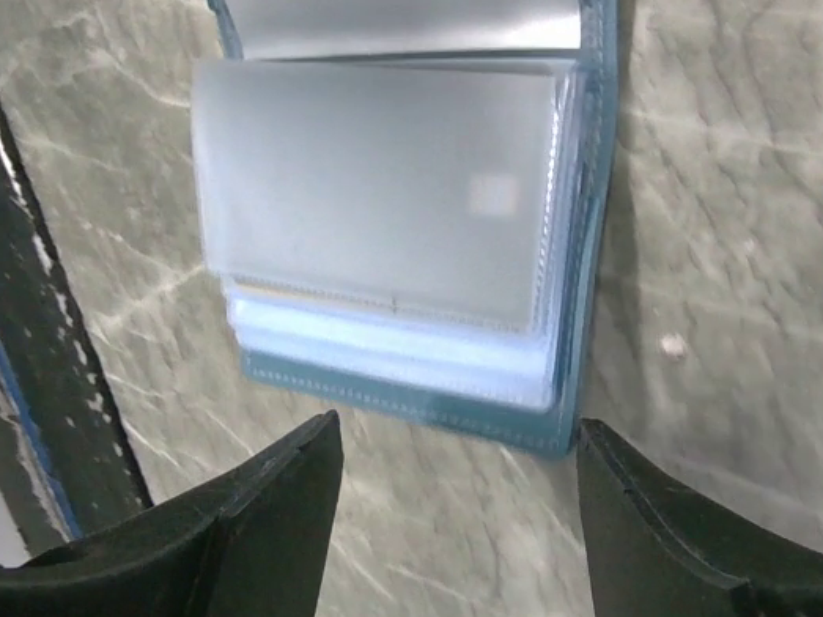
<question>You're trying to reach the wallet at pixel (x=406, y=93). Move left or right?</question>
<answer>Looks like left.</answer>
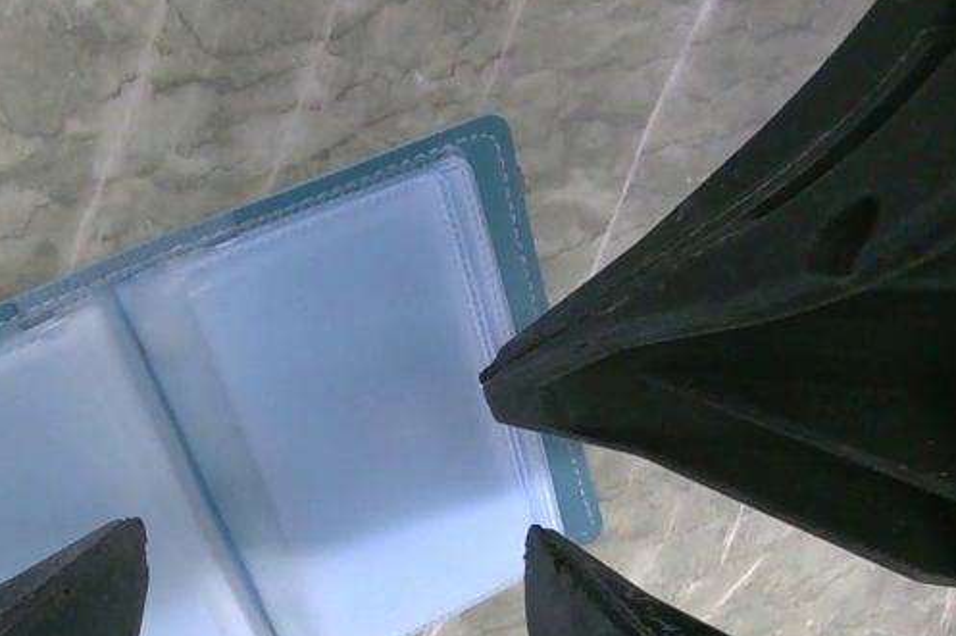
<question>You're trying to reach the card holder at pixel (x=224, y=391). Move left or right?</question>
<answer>Looks like left.</answer>
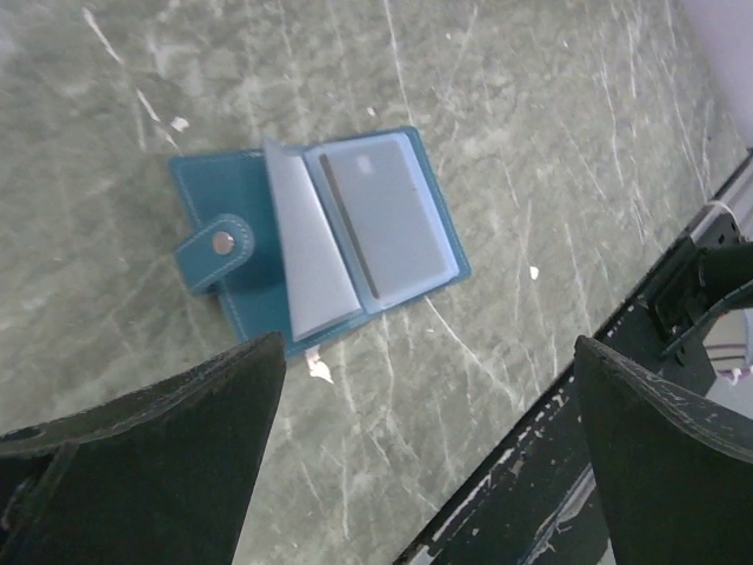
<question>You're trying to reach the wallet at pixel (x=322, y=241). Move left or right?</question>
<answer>Looks like left.</answer>
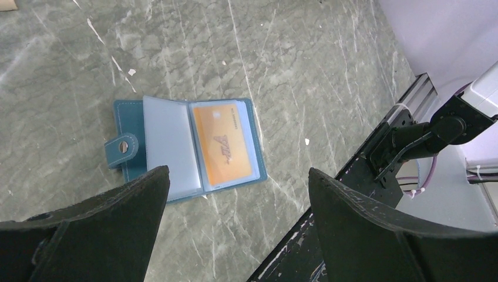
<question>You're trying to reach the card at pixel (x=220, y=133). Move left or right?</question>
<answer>Looks like left.</answer>
